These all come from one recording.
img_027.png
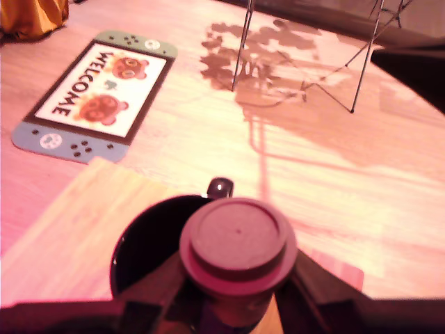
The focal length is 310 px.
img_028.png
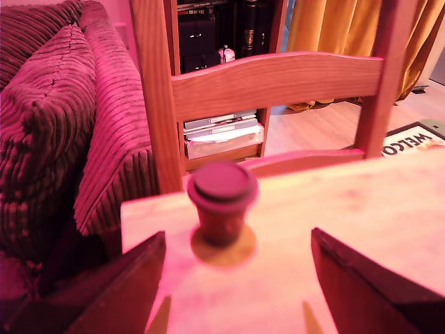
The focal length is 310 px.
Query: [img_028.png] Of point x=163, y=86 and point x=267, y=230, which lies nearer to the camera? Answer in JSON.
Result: {"estimate": "point x=267, y=230"}
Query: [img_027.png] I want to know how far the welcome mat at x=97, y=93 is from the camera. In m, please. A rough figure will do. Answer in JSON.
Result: {"estimate_m": 1.4}
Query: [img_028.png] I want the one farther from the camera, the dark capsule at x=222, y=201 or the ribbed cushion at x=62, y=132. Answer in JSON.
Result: {"estimate": "ribbed cushion"}
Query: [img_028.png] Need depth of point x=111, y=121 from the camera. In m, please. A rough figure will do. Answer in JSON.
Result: {"estimate_m": 0.6}
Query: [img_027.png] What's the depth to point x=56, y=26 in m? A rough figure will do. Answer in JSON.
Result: {"estimate_m": 1.7}
